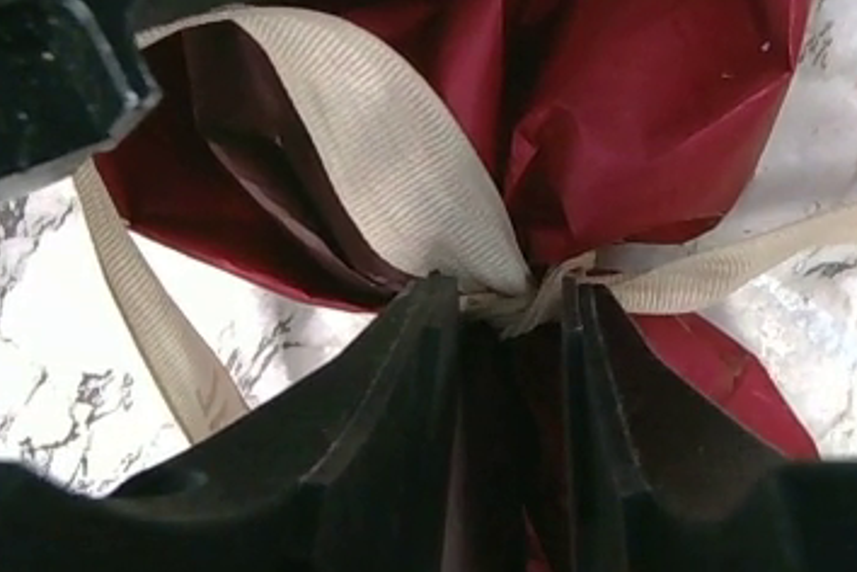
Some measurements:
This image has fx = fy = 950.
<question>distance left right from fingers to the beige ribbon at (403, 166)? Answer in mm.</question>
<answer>Centering the tool tip on the beige ribbon at (403, 166) calls for a sideways translation of 16 millimeters left.</answer>
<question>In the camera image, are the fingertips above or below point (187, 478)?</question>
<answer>In the camera image, the fingertips are above point (187, 478).</answer>
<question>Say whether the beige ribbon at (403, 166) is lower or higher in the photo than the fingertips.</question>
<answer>In the photo, the beige ribbon at (403, 166) appears higher than the fingertips.</answer>
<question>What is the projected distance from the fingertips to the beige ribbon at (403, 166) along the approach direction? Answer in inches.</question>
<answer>The approach depth from the fingertips to the beige ribbon at (403, 166) is about 0.5 inches.</answer>
